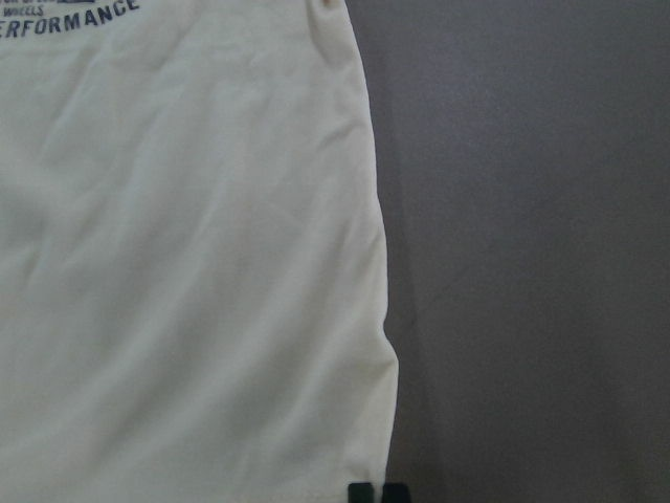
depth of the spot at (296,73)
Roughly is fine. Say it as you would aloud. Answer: Twenty-two centimetres.
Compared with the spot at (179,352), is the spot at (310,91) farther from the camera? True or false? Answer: True.
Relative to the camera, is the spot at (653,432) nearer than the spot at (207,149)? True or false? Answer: True.
